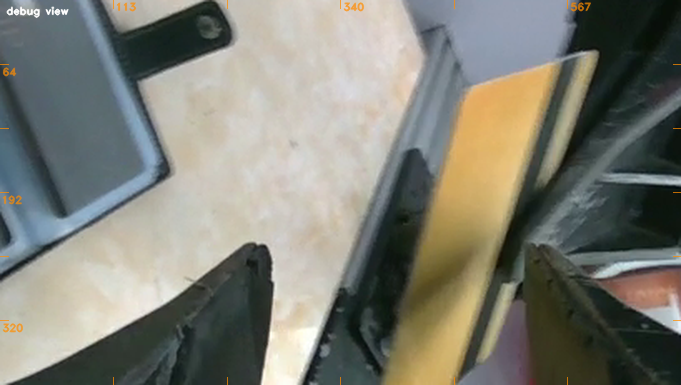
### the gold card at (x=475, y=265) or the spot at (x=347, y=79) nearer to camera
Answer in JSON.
{"estimate": "gold card at (x=475, y=265)"}

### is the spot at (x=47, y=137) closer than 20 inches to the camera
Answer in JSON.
{"estimate": true}

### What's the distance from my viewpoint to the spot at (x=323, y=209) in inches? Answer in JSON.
{"estimate_in": 18}

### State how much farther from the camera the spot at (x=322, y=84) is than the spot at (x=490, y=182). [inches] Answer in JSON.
{"estimate_in": 13}

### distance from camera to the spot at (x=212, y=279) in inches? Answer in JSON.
{"estimate_in": 5}

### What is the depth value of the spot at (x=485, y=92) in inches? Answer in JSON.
{"estimate_in": 5}

